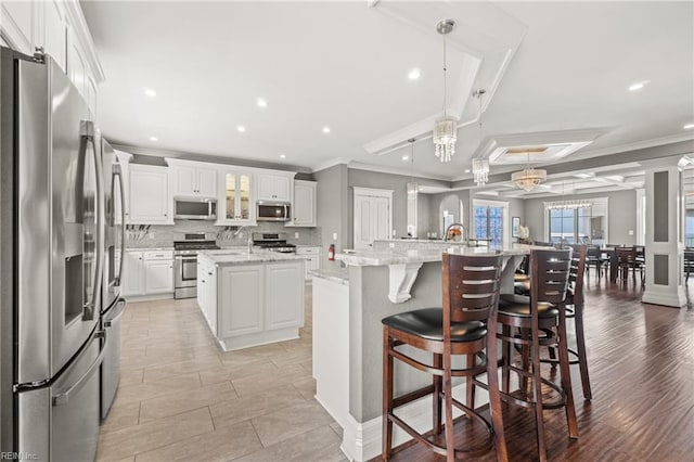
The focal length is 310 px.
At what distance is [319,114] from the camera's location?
13.3ft

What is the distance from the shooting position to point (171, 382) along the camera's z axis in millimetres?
2477

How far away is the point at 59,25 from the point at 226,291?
7.49 ft

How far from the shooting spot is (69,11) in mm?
1910

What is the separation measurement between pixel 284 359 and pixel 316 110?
2.94 m

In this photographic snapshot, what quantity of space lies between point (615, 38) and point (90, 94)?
14.0ft

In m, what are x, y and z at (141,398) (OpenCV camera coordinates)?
(-1.49, 1.21, 2.23)

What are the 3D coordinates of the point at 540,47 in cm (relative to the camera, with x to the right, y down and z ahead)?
(158, -150, 252)

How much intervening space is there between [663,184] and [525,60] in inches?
180

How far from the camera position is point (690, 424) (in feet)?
6.38

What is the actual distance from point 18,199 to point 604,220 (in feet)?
44.9

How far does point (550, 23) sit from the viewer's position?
2.24m

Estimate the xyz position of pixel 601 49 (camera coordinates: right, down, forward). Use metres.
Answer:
(2.11, -1.51, 2.55)

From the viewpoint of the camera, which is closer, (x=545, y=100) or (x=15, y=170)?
(x=15, y=170)

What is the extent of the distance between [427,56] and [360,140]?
8.43 feet

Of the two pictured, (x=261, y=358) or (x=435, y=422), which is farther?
(x=261, y=358)

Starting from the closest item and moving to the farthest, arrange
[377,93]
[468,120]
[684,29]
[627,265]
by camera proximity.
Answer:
[684,29] → [377,93] → [468,120] → [627,265]

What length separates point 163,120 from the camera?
430 centimetres

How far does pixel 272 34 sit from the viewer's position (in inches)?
94.7

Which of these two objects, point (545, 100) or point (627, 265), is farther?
point (627, 265)

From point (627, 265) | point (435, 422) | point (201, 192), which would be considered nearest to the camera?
point (435, 422)

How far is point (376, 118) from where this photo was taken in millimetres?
4219

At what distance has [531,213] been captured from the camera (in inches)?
496
